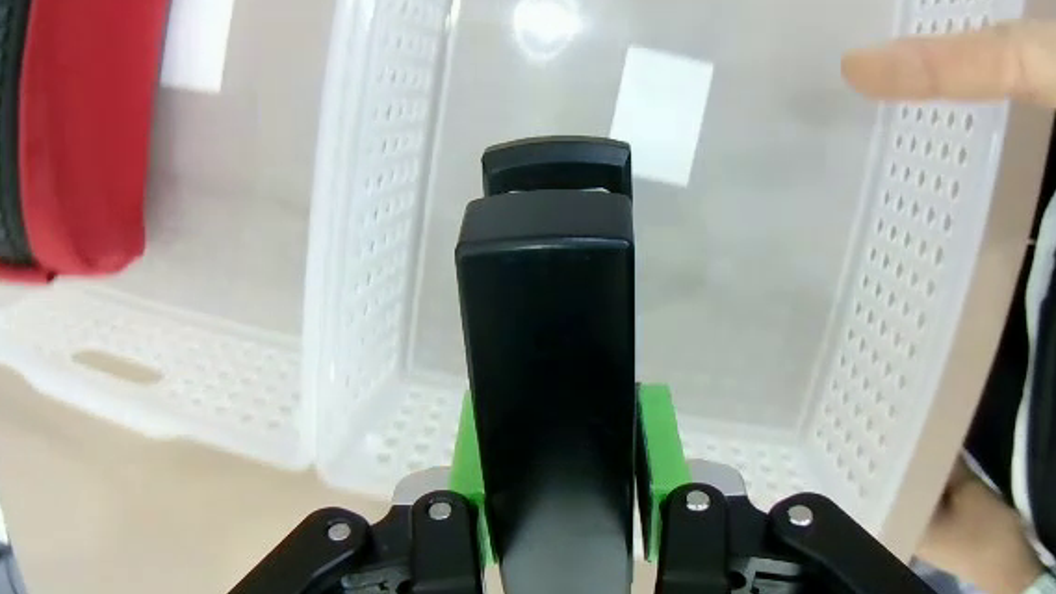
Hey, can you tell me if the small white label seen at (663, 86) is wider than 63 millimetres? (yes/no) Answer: No.
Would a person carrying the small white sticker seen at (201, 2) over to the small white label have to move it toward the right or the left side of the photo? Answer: Right.
